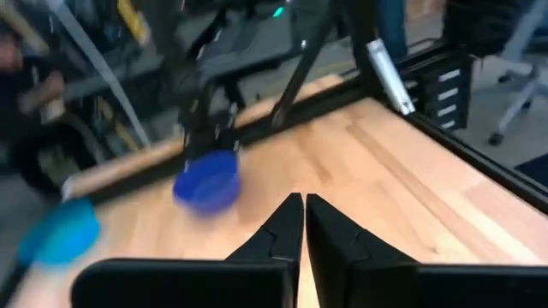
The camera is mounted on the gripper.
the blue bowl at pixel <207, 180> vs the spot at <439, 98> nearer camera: the blue bowl at pixel <207, 180>
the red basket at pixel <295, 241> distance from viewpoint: no red basket in this image
